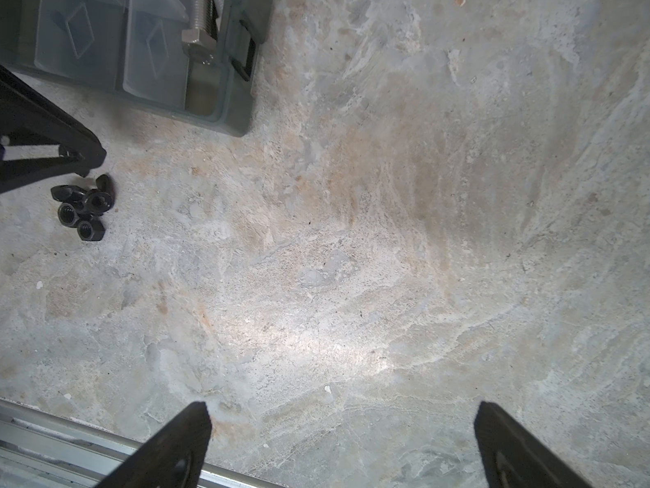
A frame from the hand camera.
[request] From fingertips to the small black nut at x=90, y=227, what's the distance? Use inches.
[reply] 11 in
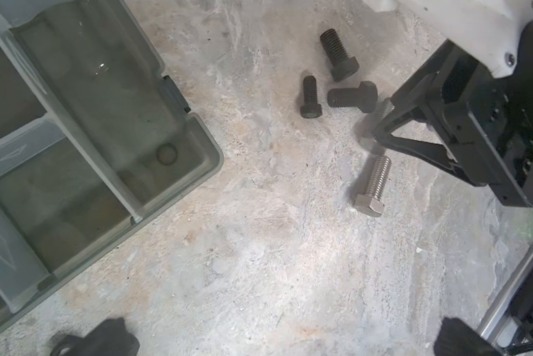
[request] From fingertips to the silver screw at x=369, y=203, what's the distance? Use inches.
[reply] 8 in
